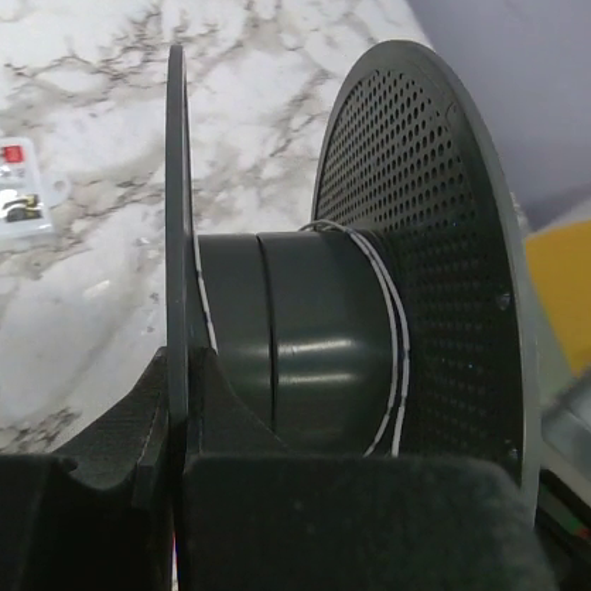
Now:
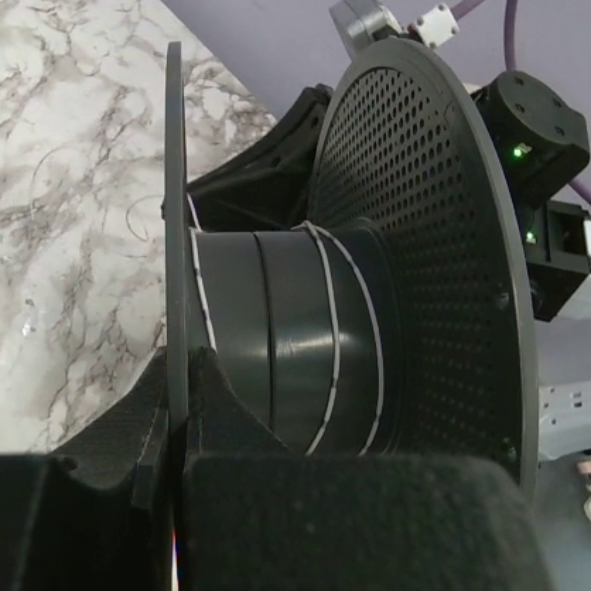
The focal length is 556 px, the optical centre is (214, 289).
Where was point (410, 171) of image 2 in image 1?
moved
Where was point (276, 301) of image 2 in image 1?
moved
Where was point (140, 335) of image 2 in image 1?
hidden
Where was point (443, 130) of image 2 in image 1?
moved
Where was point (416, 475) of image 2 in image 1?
on the gripper
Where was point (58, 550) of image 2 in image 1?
on the gripper
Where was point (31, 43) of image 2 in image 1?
out of view
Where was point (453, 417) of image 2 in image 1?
on the gripper
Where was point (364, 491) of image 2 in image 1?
on the gripper
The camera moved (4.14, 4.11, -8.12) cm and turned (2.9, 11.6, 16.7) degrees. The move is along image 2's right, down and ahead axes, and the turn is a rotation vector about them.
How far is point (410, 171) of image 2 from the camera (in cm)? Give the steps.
Match in image 1: it moved, so can't triangulate
Depth by eye ≈ 14.9 cm
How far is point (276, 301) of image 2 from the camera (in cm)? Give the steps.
Match in image 1: it moved, so can't triangulate
Depth by eye ≈ 16.0 cm
